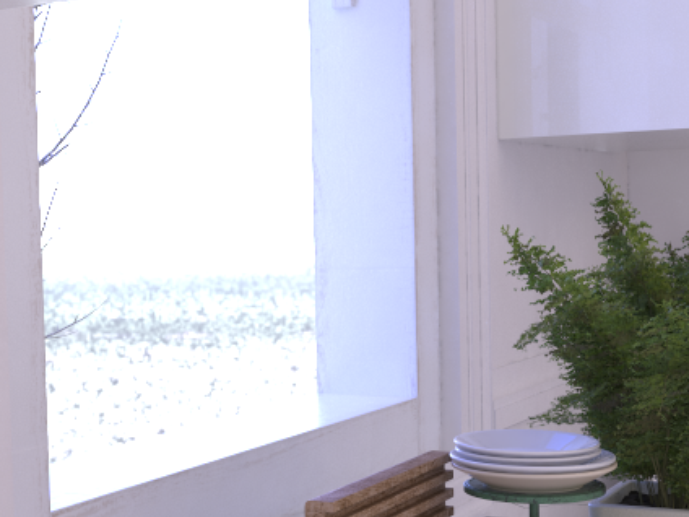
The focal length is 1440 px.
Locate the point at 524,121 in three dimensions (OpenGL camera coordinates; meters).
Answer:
(0.31, 0.24, -2.62)

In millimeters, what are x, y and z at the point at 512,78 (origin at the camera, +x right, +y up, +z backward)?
(295, 318, -2628)

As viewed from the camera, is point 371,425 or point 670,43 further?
point 670,43

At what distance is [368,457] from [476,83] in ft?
2.32

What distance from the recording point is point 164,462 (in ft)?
5.76

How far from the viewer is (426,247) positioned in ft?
7.95

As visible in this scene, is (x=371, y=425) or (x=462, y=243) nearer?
(x=371, y=425)

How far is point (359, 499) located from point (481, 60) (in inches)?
54.0

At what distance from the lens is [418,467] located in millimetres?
1424

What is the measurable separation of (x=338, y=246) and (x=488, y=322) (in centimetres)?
31

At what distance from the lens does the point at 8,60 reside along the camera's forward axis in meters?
1.40

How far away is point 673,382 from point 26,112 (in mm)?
681

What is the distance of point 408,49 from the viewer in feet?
7.78

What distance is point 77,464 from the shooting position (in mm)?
1747

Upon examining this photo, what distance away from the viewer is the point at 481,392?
2535 millimetres

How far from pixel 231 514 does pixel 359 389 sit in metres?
0.65

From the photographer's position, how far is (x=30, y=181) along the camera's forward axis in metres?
1.43

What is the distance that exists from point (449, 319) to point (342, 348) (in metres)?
0.19

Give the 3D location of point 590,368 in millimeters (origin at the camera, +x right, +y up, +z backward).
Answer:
(252, -114, -1531)

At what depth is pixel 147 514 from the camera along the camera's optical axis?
162cm

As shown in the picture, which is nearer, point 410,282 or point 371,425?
point 371,425
